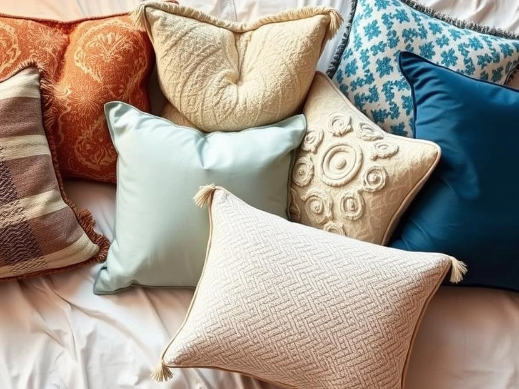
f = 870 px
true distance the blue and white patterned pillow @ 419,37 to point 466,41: 9 centimetres
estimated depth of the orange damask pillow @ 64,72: 165 centimetres
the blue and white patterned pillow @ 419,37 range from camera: 168 centimetres
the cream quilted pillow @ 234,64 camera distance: 166 centimetres
